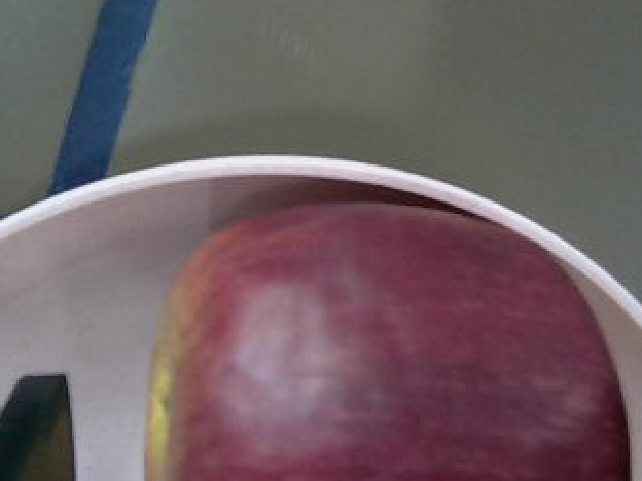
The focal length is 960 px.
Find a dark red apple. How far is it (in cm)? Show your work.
Location: (387, 430)
Endpoints: (149, 434), (626, 434)
Span in pixels = 626 − 149 = 477 px
Real span ≈ 7.2 cm
Distance = focal length × real span / span in pixels = 960 × 7.2 / 477 = 14.5 cm
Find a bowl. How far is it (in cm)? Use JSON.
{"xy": [58, 286], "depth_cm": 18.3}
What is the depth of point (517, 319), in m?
0.143
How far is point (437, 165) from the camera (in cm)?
19.8
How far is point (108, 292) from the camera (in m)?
0.186
